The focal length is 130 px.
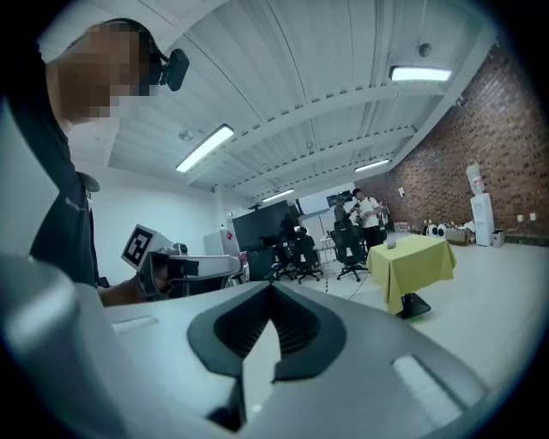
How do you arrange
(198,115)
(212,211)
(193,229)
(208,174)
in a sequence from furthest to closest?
1. (212,211)
2. (208,174)
3. (193,229)
4. (198,115)

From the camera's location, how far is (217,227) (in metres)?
3.269

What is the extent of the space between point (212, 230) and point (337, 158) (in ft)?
13.548

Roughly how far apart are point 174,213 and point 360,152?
5.239 metres

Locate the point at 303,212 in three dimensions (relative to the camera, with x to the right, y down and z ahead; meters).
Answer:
(1.271, -0.198, 5.325)

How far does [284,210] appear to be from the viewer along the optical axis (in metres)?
2.213

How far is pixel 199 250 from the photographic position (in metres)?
2.581

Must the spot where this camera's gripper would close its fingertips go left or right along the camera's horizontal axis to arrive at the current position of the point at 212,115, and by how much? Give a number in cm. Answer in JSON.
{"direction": "left", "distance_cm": 84.8}

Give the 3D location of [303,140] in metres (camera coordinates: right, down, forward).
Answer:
(0.645, -1.635, 2.476)

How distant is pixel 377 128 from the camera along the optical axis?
2.188 metres

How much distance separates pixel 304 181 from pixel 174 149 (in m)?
4.100

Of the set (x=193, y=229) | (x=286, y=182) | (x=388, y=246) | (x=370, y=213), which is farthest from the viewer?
(x=286, y=182)

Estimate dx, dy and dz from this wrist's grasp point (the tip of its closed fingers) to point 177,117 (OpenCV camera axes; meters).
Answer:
(-1.306, -1.413, 1.157)

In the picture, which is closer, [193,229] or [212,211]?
[193,229]

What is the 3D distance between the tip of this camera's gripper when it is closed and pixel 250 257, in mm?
2216

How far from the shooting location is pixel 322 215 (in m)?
5.055

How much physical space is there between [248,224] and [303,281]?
5.853ft

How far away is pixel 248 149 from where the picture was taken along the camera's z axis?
2.452 m

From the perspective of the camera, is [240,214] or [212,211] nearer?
[212,211]

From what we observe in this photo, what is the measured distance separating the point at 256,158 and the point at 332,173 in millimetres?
2961

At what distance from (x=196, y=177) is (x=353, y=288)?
3734 millimetres

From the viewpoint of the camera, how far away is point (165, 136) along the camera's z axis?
1.468m

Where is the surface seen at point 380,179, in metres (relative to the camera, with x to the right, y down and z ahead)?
(5.130, -1.783, 4.998)

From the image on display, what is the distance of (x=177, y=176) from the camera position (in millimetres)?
2434

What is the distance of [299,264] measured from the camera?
8.823 feet

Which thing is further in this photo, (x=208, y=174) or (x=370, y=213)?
(x=208, y=174)

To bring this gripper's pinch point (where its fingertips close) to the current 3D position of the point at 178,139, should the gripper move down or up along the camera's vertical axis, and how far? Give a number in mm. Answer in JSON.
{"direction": "up", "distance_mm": 1308}
